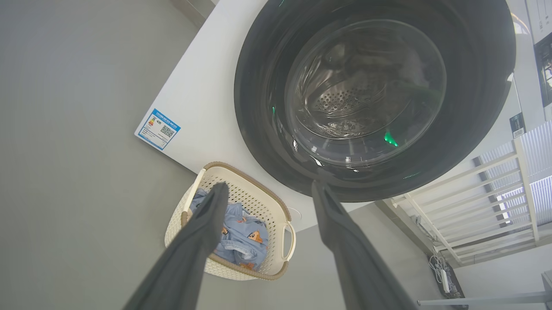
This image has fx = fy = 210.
I'd like the distance from the camera to the surface at 359,119. Give it in millimeters. A rough figure will do.
487
If I'm looking through this camera, how far away is the surface at 418,240? Give it in millimeters. A rough figure will do.
1577
Would you say the white rack at 474,189 or the surface at 281,82 is farther from the camera?
white rack at 474,189
